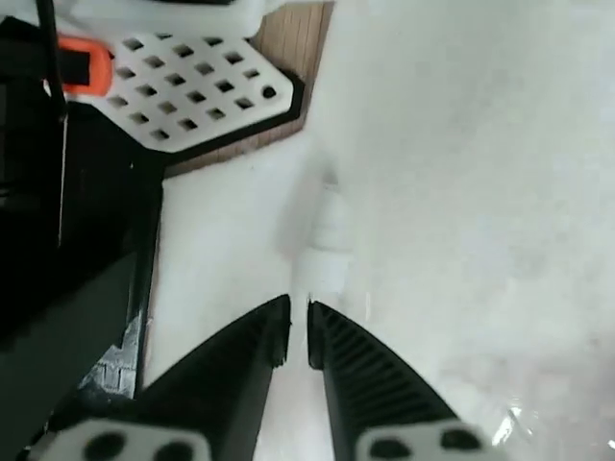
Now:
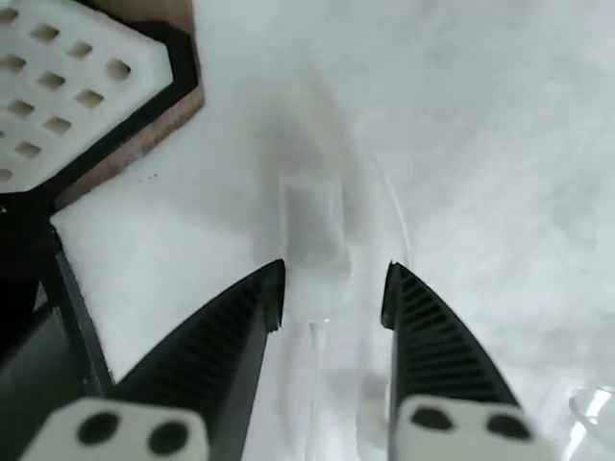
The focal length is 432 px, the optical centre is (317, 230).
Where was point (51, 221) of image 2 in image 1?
[162, 183]
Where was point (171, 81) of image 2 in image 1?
[288, 109]
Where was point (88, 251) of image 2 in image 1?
[176, 213]
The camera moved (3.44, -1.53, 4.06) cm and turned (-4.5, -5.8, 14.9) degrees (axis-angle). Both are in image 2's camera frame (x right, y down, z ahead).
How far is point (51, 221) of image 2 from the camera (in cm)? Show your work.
In image 1: (162, 183)
Lens distortion: small
Corrected for the turn = (162, 183) rotated by (4.5, 5.8, -14.9) degrees = (197, 186)
Parallax in x = 197 - 51 = 146 px
Pixels from centre = 197 - 317 = -120 px
Depth = (focal length · move right - pixels from centre · move ahead) / parallax = (432 · 3.44 - (-120) · 4.06) / 146 = (1486.08 - (-487.2)) / 146 = 1973.28 / 146 = 13.5 cm
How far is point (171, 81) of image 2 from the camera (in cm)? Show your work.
In image 1: (288, 109)
Lens distortion: small
Corrected for the turn = (288, 109) rotated by (4.5, 5.8, -14.9) degrees = (296, 79)
Parallax in x = 296 - 171 = 125 px
Pixels from centre = 296 - 317 = -21 px
Depth = (focal length · move right - pixels from centre · move ahead) / parallax = (432 · 3.44 - (-21) · 4.06) / 125 = (1486.08 - (-85.26)) / 125 = 1571.34 / 125 = 12.6 cm
